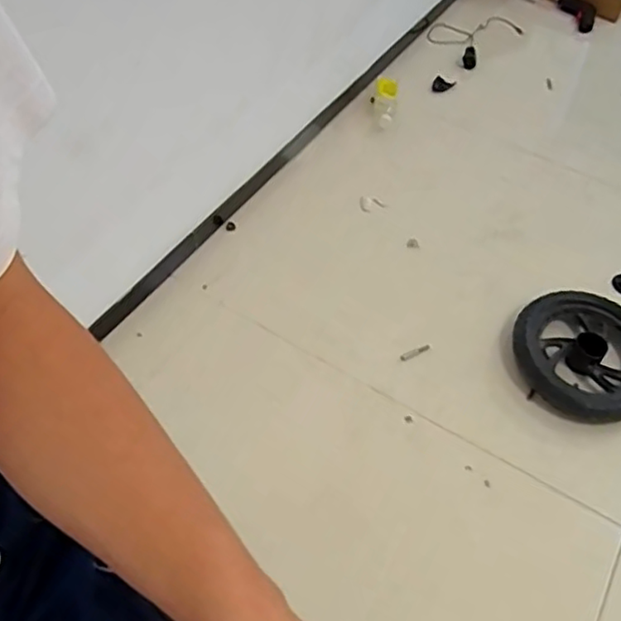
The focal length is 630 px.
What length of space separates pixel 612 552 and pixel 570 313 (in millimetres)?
433

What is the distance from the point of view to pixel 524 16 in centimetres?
196.5

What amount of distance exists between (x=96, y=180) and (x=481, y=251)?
31.26 inches

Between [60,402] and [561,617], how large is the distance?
0.941 m

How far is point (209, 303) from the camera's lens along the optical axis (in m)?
1.245

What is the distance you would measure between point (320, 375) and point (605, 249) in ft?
2.334

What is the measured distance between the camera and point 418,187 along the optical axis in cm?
148.0

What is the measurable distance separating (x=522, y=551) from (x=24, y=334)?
0.917m

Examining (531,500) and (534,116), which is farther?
(534,116)

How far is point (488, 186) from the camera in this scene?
4.980 ft

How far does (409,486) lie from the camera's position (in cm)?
106.2

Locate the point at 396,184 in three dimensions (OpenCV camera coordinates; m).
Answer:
(0.200, -0.295, 1.469)

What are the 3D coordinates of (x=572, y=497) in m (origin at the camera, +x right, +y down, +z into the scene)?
(0.421, 0.299, 1.017)

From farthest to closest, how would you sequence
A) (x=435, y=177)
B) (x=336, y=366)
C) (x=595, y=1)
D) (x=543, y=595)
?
(x=595, y=1) > (x=435, y=177) > (x=336, y=366) > (x=543, y=595)

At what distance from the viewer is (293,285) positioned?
4.229 feet

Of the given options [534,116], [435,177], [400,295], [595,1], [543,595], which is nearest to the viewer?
[543,595]

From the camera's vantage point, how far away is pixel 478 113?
66.21 inches

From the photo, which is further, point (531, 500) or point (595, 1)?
point (595, 1)

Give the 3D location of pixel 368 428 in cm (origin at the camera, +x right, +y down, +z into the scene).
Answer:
(10.0, 20.4, 110.3)

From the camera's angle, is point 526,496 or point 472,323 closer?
point 526,496

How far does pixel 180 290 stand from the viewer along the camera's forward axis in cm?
125.7

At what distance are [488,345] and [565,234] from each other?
397 millimetres

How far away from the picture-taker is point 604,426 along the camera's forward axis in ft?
3.548
